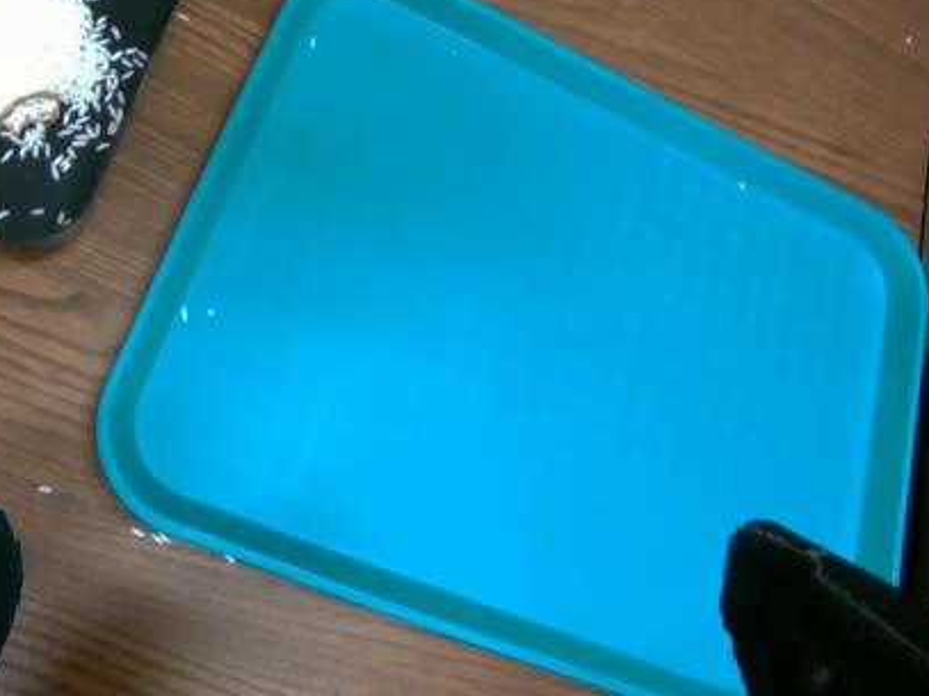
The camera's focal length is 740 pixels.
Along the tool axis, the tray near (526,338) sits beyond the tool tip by 0.256 meters.
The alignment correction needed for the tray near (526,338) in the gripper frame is 0.077 meters to the right and 0.117 meters down.
